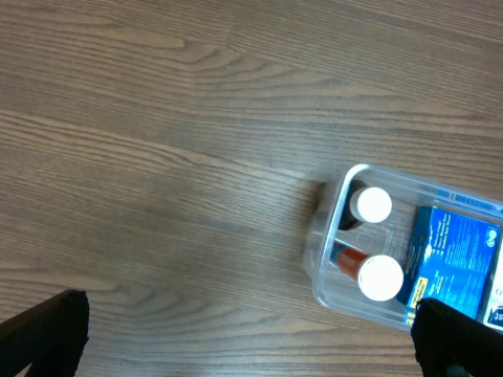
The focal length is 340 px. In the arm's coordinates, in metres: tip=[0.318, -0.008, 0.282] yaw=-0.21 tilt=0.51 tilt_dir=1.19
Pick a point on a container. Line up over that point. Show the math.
Container: pixel (379, 239)
Where the gripper would land: (224, 230)
Gap right in the picture ~ 0.183 m
Gap up in the picture ~ -0.010 m
Picture right, in the arm's axes = (cos(yaw), sin(yaw)) = (cos(-0.21), sin(-0.21)) = (0.978, -0.208)
Picture up, in the arm's axes = (-sin(yaw), cos(yaw)) = (0.208, 0.978)
Move = gap right * picture right + gap up * picture up = 0.183 * (0.978, -0.208) + (-0.010) * (0.208, 0.978) = (0.177, -0.048) m
Target = tip + move = (0.318, -0.008) + (0.177, -0.048) = (0.495, -0.056) m
Length of the move = sqrt(0.177**2 + (-0.048)**2) = 0.183 m
Lined up before the move (within 0.02 m)? 0.183 >= 0.02, so no
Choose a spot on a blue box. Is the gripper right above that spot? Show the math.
Blue box: pixel (454, 240)
Where the gripper would land: (224, 230)
Gap right in the picture ~ 0.250 m
Gap up in the picture ~ -0.007 m
Picture right, in the arm's axes = (cos(yaw), sin(yaw)) = (cos(-0.21), sin(-0.21)) = (0.978, -0.208)
Picture up, in the arm's axes = (-sin(yaw), cos(yaw)) = (0.208, 0.978)
Move = gap right * picture right + gap up * picture up = 0.250 * (0.978, -0.208) + (-0.007) * (0.208, 0.978) = (0.243, -0.059) m
Target = tip + move = (0.318, -0.008) + (0.243, -0.059) = (0.561, -0.067) m
Length of the move = sqrt(0.243**2 + (-0.059)**2) = 0.250 m
Lined up (within 0.02 m)? 0.250 >= 0.02, so no
